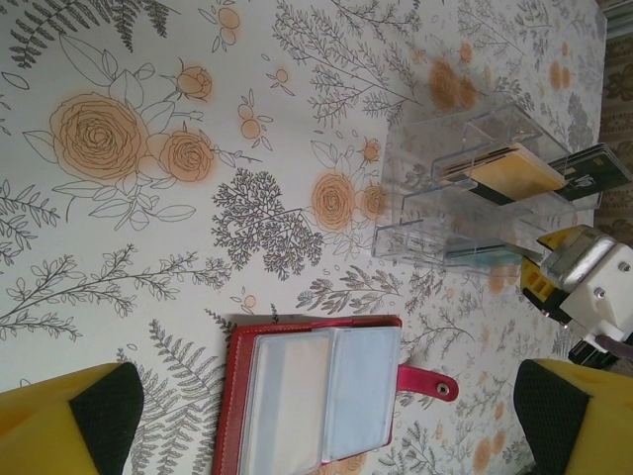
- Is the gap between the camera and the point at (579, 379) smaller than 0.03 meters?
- no
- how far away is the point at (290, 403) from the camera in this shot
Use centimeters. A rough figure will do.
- Roughly 24 centimeters.
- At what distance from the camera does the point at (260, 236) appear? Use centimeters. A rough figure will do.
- The camera is 23 centimeters from the point at (260, 236).
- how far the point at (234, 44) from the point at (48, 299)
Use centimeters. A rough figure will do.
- I get 16 centimeters.
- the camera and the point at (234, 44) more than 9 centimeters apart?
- yes
